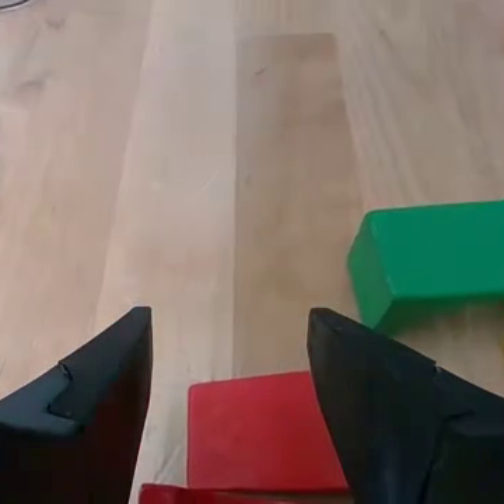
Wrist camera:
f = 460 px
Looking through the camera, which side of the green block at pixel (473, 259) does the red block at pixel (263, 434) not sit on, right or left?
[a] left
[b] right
[b]

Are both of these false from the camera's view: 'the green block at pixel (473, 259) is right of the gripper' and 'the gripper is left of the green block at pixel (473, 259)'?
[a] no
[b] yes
[a]

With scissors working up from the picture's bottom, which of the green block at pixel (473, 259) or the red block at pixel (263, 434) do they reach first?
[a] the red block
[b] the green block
[a]

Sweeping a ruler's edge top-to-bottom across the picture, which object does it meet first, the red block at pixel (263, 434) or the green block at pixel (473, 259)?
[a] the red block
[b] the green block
[b]

